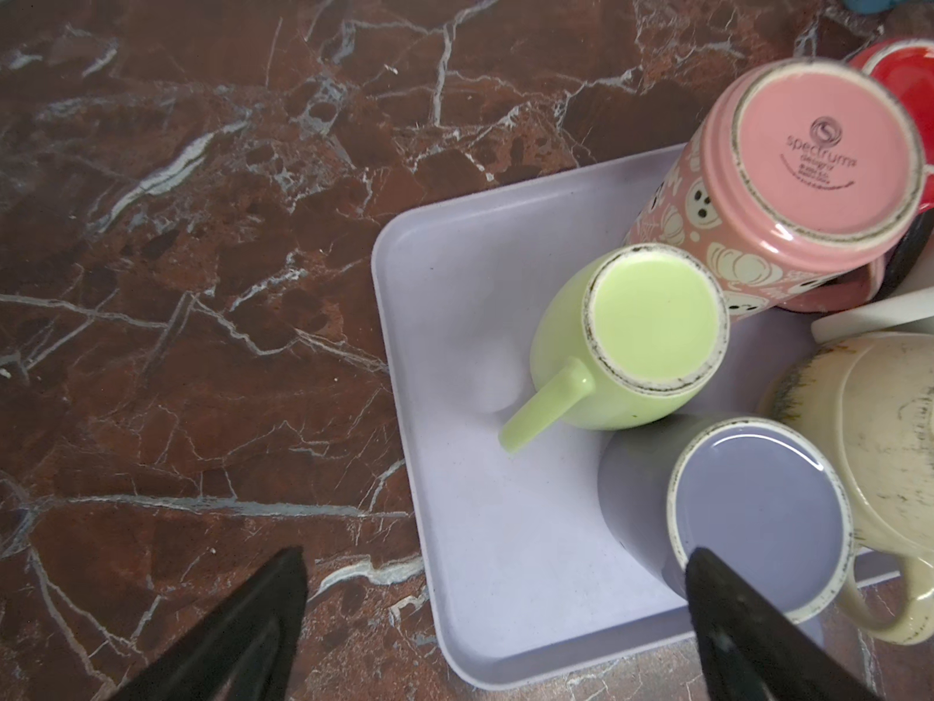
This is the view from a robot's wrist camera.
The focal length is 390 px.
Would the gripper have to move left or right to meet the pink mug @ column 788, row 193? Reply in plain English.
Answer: To reach the pink mug @ column 788, row 193, the hand has to go right.
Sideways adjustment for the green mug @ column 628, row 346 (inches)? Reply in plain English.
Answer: With respect to the gripper tips, the lateral displacement of the green mug @ column 628, row 346 is 2.0 in right.
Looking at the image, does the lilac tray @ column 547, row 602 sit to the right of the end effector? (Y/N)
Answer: Y
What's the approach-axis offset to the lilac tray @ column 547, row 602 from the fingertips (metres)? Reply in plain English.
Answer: The forward offset of the lilac tray @ column 547, row 602 from the gripper's fingertips along the gripper's pointing direction is 0.081 m.
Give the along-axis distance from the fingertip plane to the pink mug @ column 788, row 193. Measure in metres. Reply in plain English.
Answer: In the pointing direction, the distance still to close between the jaws and the pink mug @ column 788, row 193 is 0.096 m.
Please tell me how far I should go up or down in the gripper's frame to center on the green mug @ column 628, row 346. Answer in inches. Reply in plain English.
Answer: The up/down offset of the green mug @ column 628, row 346 from the tool axis, in the end effector's frame, is 0.8 in up.
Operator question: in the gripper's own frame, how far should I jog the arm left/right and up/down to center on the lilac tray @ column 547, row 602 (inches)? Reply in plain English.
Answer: In the end effector's frame, pointing the fingers straight at the lilac tray @ column 547, row 602 calls for a shift of 1.1 in right and 5.4 in down.
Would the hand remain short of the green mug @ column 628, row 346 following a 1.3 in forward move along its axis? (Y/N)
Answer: Y
